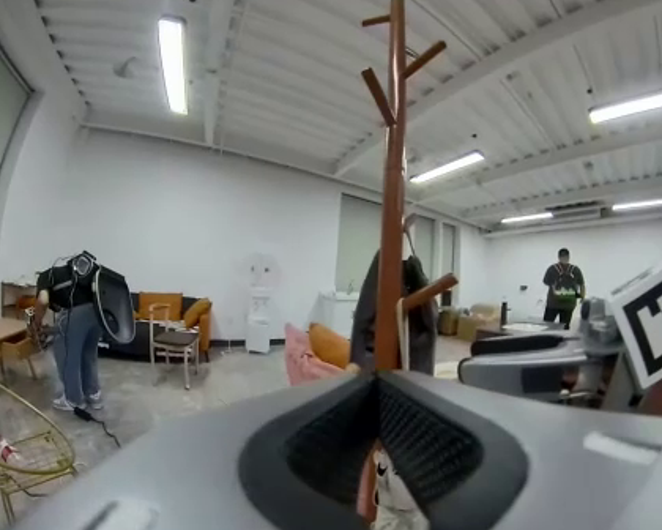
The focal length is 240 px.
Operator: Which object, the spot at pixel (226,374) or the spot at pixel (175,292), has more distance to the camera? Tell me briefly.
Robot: The spot at pixel (175,292), I'd say.
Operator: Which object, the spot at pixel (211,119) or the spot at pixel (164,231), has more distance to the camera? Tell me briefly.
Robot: The spot at pixel (164,231), I'd say.
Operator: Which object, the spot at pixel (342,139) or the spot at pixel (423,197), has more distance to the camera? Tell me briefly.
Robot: The spot at pixel (423,197), I'd say.
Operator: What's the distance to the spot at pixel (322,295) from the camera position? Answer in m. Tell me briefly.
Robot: Around 3.48 m.
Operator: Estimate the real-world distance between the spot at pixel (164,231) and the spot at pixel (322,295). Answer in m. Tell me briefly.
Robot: About 2.27 m.
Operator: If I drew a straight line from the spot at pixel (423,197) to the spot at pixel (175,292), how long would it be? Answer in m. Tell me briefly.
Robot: Looks like 4.10 m.
